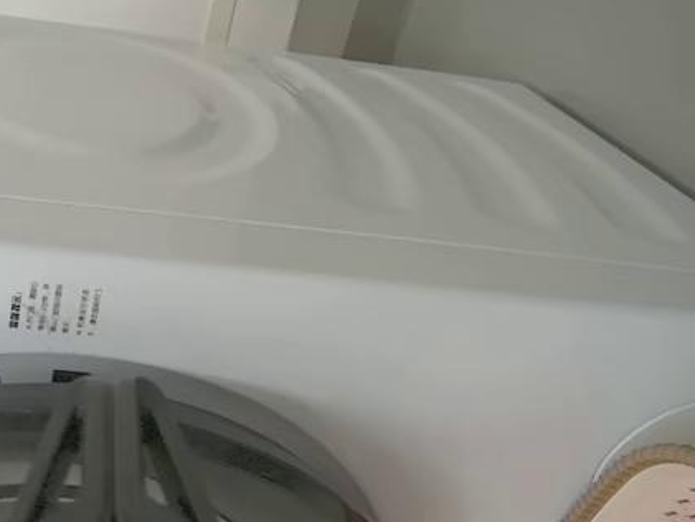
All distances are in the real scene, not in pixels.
> How long would a straight line from pixel (x=167, y=337) to pixel (x=357, y=260) be?
105 mm
> Is pixel (x=400, y=83) in front of pixel (x=203, y=441), as seen from the camera?
nope
> What's the depth of pixel (x=360, y=507) in this frame?
457 mm
> I need the actual distance from pixel (x=360, y=507) to pixel (x=400, y=83), not the on-screen one.
411 mm
> I'd like the distance from the camera to pixel (x=357, y=260).
438 mm
